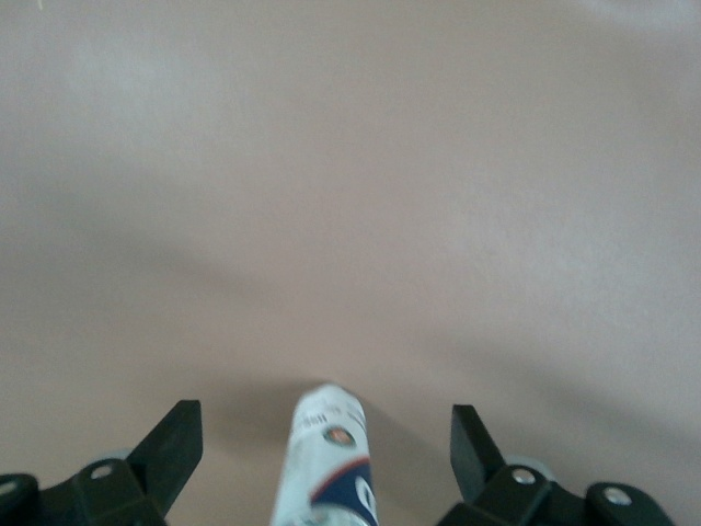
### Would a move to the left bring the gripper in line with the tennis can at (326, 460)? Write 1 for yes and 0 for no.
1

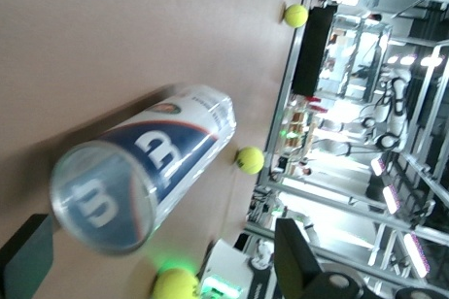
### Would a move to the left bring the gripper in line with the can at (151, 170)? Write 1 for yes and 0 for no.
1

